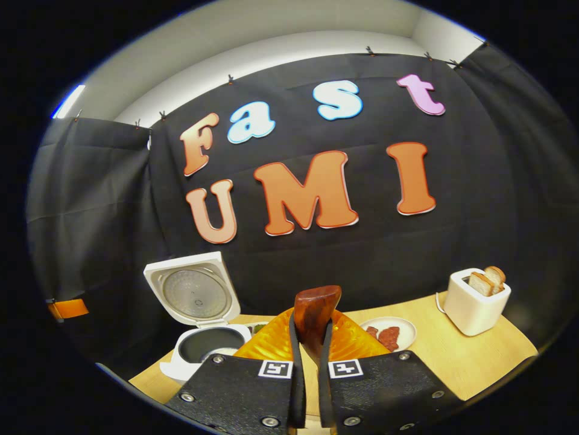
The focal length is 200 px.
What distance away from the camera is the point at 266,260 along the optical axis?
0.79m

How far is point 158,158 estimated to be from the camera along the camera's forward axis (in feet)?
3.05

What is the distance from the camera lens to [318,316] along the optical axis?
0.10 metres

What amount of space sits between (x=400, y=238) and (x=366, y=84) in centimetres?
74.9

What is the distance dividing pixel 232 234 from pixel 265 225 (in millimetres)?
171

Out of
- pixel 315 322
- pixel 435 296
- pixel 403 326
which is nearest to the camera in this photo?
pixel 315 322

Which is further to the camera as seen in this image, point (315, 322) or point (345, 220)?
point (345, 220)

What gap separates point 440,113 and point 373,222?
630 millimetres

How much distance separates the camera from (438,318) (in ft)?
1.33

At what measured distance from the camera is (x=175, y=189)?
3.001 ft

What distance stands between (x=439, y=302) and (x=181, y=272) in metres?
0.84

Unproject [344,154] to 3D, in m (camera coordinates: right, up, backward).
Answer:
(0.196, 0.260, -0.651)

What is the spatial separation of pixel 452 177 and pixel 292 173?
0.64 meters

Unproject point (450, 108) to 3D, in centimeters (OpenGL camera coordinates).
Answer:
(68.0, 56.0, -48.6)

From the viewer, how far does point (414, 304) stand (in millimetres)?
543

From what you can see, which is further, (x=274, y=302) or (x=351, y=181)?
(x=274, y=302)

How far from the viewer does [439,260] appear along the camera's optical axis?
0.59 metres

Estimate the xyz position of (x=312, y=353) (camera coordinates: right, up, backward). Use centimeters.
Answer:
(1.2, -9.9, -9.6)

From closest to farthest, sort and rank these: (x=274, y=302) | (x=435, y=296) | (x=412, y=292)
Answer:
(x=435, y=296), (x=412, y=292), (x=274, y=302)

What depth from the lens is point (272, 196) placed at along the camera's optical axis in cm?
74.1

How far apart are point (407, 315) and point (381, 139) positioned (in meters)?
0.73

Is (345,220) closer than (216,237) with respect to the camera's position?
Yes

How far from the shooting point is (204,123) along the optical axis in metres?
0.82
